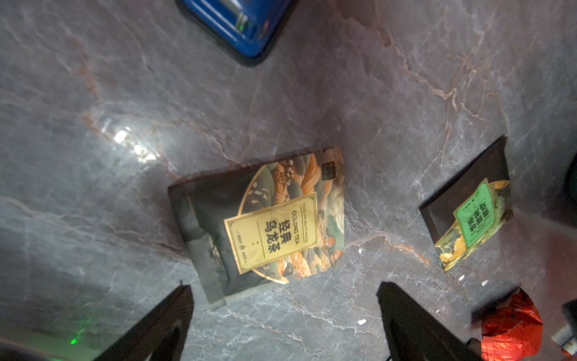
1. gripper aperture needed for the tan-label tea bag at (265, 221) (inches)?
3.5
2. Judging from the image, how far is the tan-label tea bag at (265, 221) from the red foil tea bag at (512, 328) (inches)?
12.3
